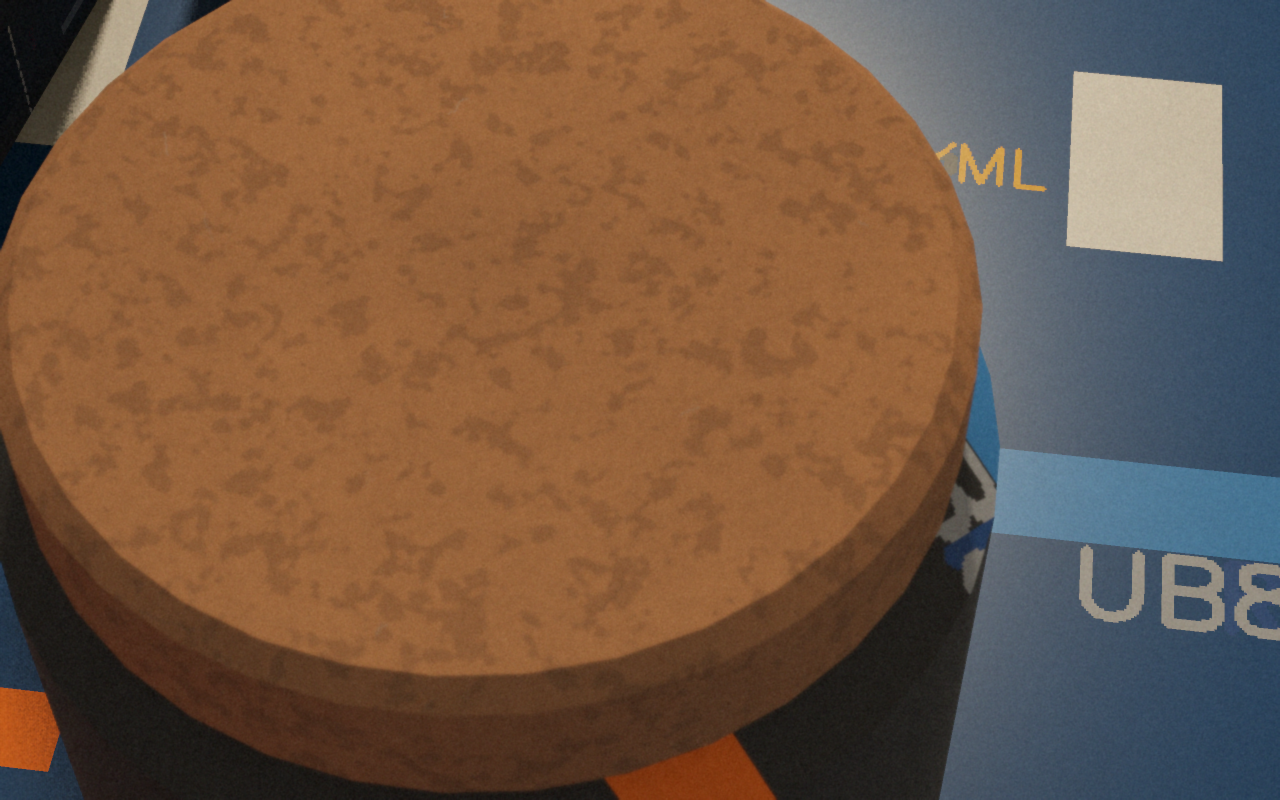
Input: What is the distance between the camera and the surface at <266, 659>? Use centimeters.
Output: 18
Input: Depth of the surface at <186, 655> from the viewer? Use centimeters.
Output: 18
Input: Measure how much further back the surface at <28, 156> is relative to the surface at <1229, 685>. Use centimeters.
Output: 6
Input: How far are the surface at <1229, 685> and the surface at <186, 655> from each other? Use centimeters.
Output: 20
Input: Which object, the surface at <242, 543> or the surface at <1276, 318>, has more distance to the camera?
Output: surface at <1276, 318>
